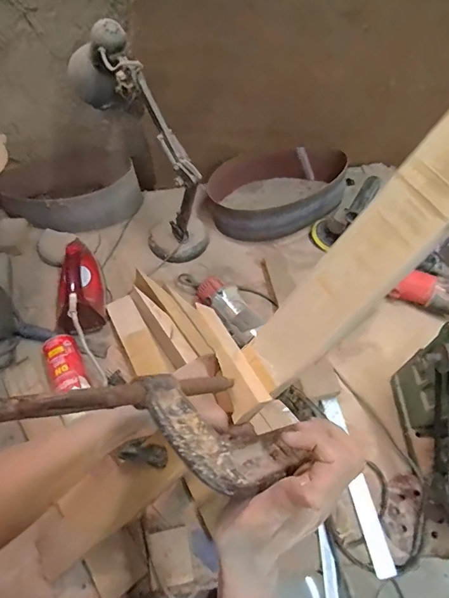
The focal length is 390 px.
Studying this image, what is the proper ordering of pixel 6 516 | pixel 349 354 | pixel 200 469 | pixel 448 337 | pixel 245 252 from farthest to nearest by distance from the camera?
pixel 245 252, pixel 349 354, pixel 448 337, pixel 6 516, pixel 200 469

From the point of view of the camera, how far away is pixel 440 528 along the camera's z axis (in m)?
0.618

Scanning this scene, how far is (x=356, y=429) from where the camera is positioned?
721mm

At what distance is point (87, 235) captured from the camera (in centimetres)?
97.6

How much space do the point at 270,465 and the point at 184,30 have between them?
715mm

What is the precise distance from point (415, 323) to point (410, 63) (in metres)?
0.528

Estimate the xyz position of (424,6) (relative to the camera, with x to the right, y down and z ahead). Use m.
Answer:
(0.360, -0.527, 0.700)

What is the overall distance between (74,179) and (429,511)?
3.439 feet

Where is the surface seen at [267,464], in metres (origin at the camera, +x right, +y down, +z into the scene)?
(0.035, 0.135, 0.318)

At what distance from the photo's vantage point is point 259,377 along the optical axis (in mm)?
416

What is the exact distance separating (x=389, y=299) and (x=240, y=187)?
468 mm

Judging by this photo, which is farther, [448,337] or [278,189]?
[278,189]

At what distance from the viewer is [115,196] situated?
951mm

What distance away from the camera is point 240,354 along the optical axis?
16.46 inches

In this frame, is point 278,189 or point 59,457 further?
point 278,189

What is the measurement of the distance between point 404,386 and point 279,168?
2.003 feet

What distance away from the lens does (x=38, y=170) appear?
98.1 cm

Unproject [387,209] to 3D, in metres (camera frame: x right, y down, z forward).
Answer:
(0.131, -0.071, 0.312)

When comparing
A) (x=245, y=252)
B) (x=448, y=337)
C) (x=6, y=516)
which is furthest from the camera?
(x=245, y=252)

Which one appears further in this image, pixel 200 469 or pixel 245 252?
pixel 245 252

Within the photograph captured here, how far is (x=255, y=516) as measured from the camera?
274mm

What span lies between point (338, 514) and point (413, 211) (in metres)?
0.537

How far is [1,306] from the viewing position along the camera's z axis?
2.606 ft
